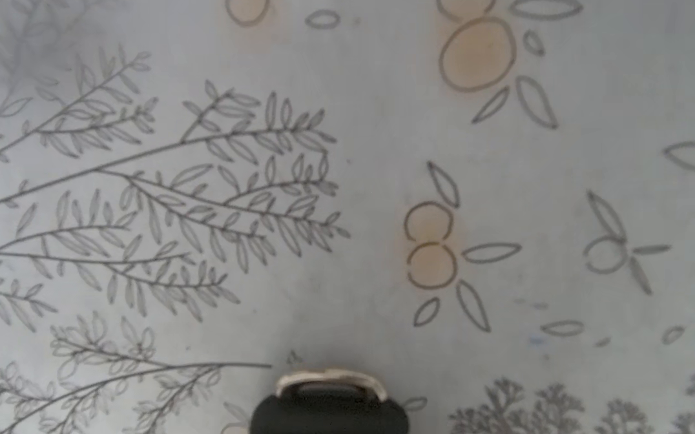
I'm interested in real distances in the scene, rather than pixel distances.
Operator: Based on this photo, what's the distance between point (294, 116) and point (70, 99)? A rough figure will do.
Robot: 48 millimeters
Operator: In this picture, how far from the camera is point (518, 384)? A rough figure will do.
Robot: 88 millimeters
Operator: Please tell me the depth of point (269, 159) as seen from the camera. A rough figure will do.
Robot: 87 millimeters
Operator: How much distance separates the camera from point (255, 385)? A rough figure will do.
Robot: 94 millimeters
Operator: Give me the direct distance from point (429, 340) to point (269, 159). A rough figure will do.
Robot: 47 millimeters
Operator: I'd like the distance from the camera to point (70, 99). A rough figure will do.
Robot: 90 millimeters
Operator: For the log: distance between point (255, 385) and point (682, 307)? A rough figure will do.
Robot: 86 millimeters
